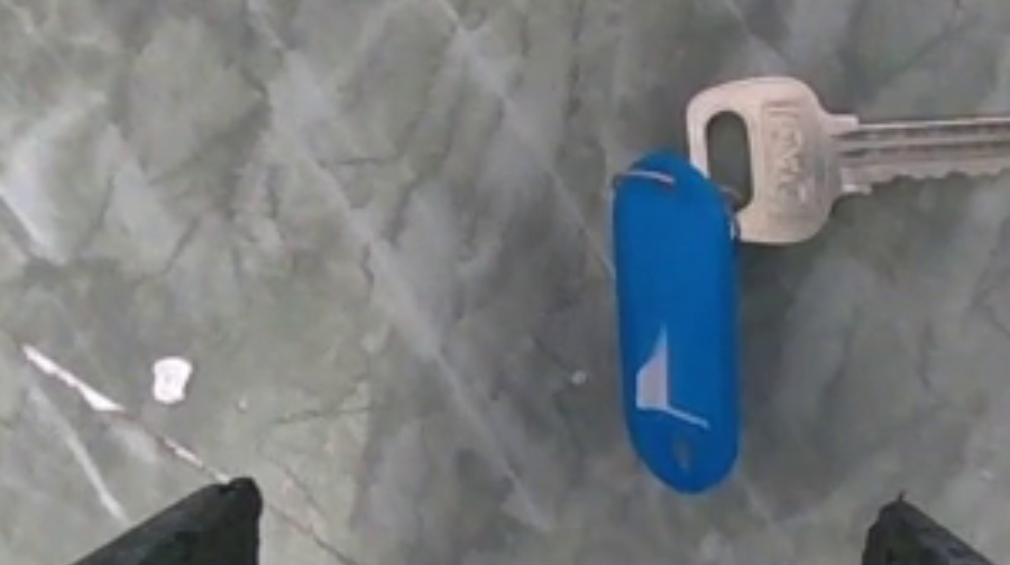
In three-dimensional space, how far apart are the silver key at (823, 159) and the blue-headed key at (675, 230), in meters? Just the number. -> 0.028
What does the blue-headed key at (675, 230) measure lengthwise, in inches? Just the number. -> 1.9
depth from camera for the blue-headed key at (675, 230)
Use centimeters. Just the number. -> 19.7
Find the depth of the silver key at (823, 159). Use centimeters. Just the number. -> 21.1
